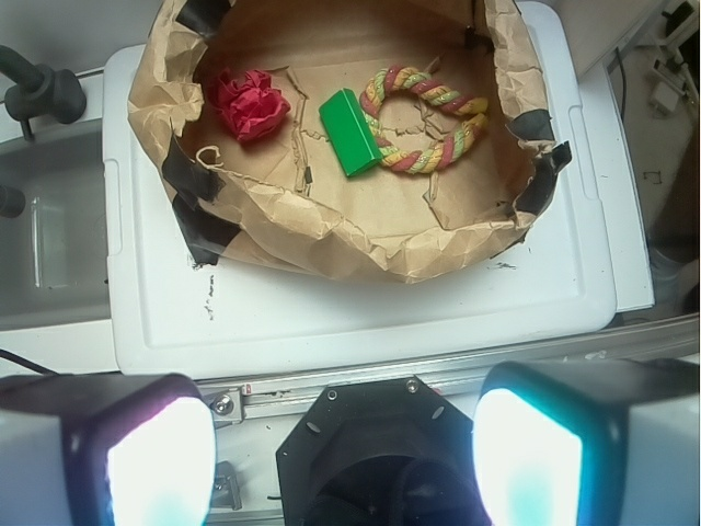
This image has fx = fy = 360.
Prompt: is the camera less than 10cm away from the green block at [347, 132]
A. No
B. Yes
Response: A

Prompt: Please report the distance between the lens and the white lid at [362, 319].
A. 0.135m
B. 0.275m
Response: B

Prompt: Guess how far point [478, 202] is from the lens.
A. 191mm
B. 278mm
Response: B

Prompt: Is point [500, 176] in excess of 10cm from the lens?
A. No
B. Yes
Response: B

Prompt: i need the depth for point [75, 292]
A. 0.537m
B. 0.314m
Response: B

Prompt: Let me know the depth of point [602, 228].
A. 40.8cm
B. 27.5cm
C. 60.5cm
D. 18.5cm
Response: B

